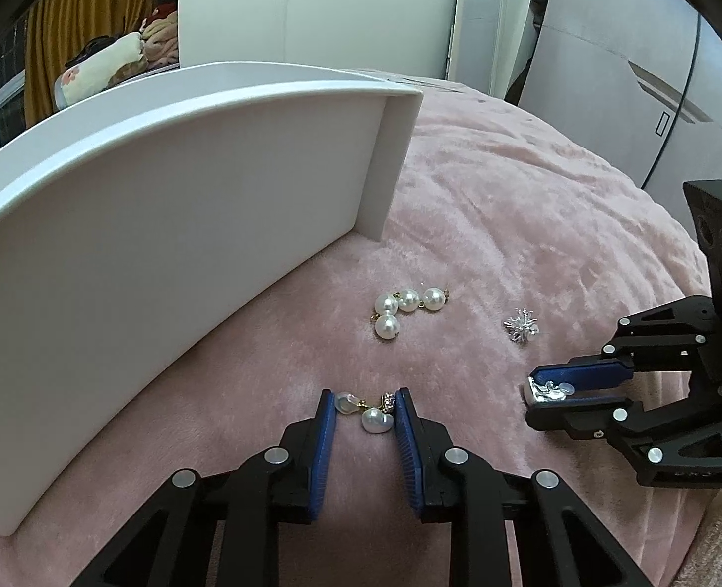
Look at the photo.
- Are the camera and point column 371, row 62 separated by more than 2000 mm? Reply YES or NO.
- NO.
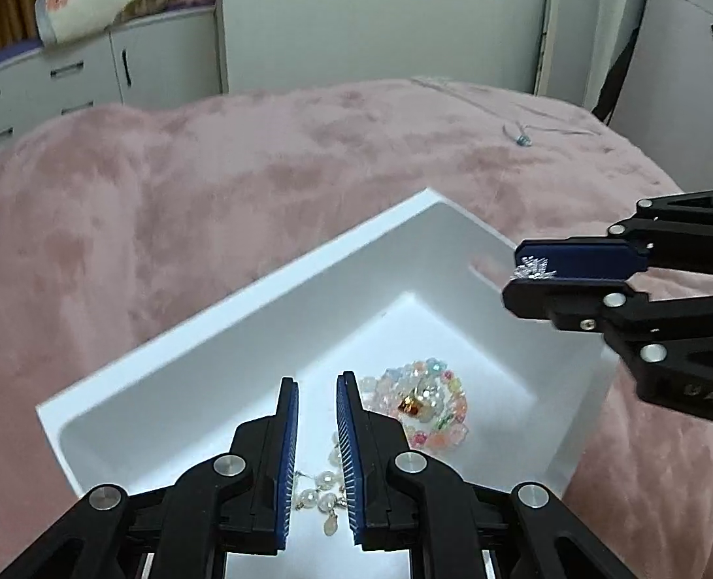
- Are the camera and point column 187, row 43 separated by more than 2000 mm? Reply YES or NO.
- NO.
